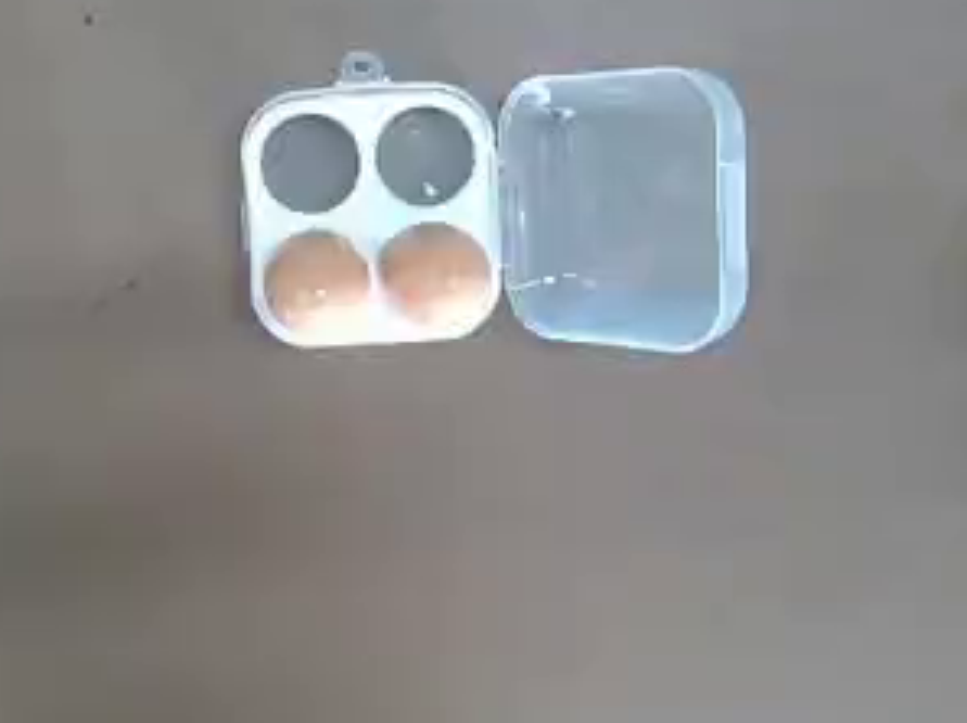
From the look of it, the lid at [623, 242] is 498 millimetres from the camera.
Side to side, the width of the brown egg at [437, 268] is about 48 millimetres.
From where the picture was taken, the brown egg at [437, 268] is about 499 millimetres away.
